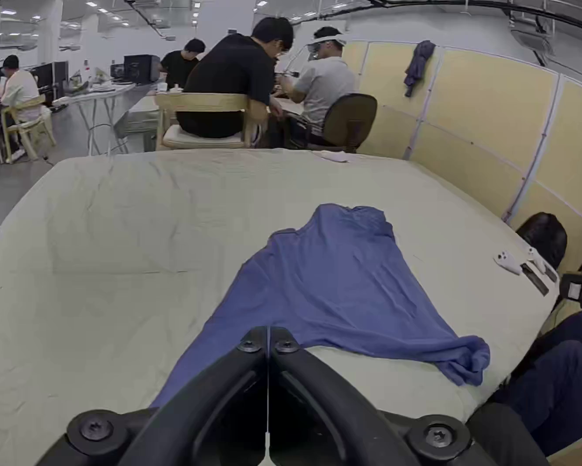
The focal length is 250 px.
Need to know how much deeper point (x=160, y=104) is than point (x=413, y=254). Use cm. Format: JSON

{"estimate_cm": 37.3}

is point (x=400, y=307) closer than 100 centimeters to the camera
Format: JSON

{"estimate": true}

camera to point (x=324, y=129) distance pls
Use cm. Format: JSON

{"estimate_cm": 146.0}

how much further back is point (x=356, y=27) compared to point (x=383, y=320)
Use cm. Format: JSON

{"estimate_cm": 650.3}

What is the depth value of point (x=424, y=410) (cm)? Format: JSON

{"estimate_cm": 29.9}

Point (x=424, y=410) is how far from point (x=356, y=27) (cm)? Format: JSON

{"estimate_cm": 1052.4}

